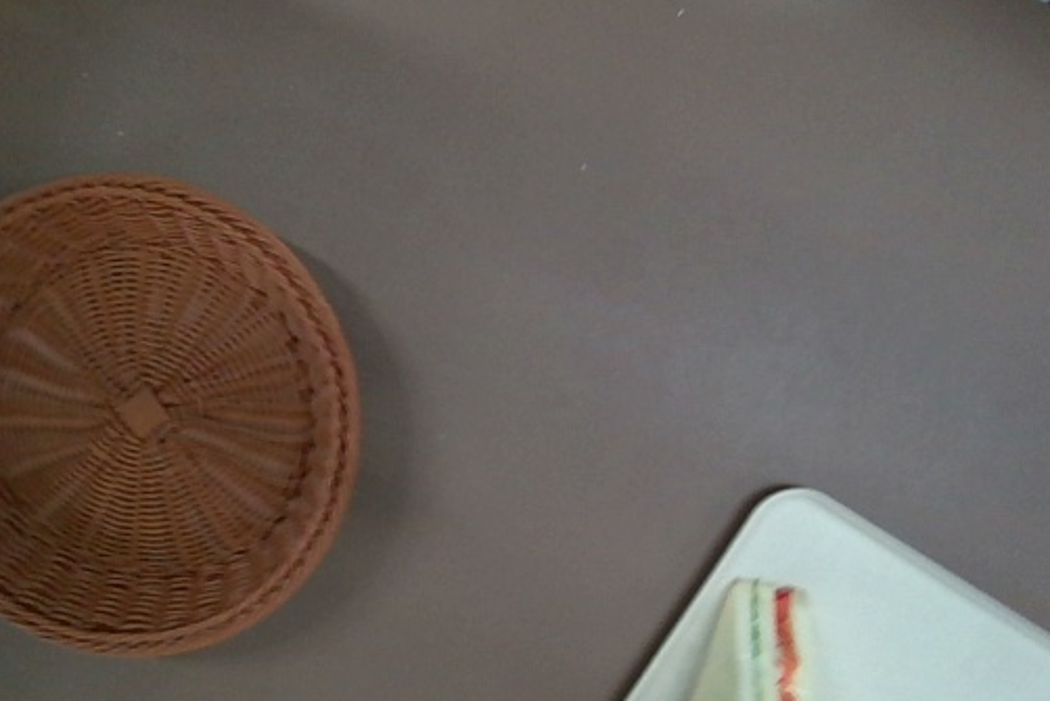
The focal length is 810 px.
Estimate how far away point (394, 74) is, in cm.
51.4
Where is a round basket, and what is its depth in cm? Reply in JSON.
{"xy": [124, 392], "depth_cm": 52.0}
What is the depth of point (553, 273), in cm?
52.3
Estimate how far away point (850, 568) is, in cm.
53.4
